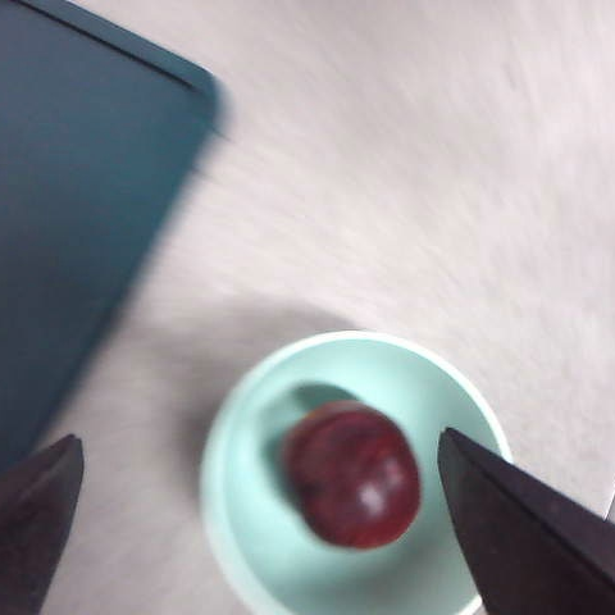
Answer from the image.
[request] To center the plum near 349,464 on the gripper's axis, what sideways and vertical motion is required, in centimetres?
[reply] Right: 3.2cm, down: 6.5cm
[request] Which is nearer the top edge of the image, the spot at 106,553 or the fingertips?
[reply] The fingertips
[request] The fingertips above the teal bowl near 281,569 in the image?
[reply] Yes
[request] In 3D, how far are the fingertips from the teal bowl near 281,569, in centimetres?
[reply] 15.3cm
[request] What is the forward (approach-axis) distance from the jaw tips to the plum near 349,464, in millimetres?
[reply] 85mm
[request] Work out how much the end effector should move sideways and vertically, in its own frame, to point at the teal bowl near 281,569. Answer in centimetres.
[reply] Right: 0.7cm, down: 12.3cm
